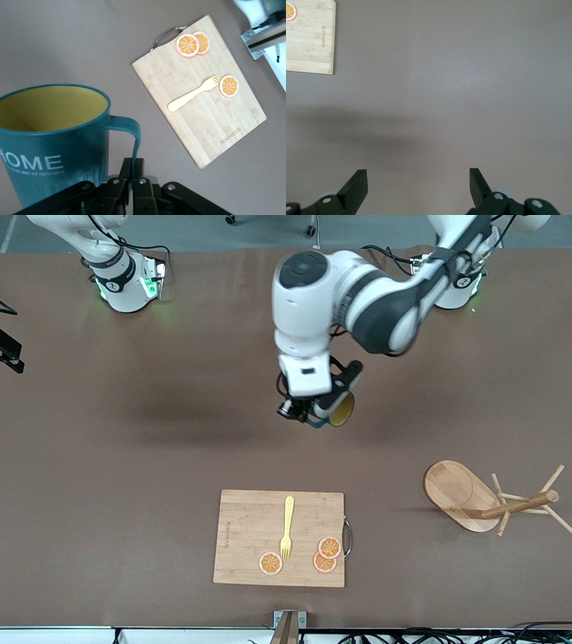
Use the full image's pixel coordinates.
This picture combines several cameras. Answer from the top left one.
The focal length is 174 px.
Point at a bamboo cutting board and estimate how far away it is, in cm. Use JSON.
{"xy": [200, 129], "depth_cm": 45.4}
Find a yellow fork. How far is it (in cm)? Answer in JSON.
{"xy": [194, 93], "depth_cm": 44.1}
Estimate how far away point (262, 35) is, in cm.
42.2
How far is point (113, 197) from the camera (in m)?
0.095
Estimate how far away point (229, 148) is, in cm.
48.7
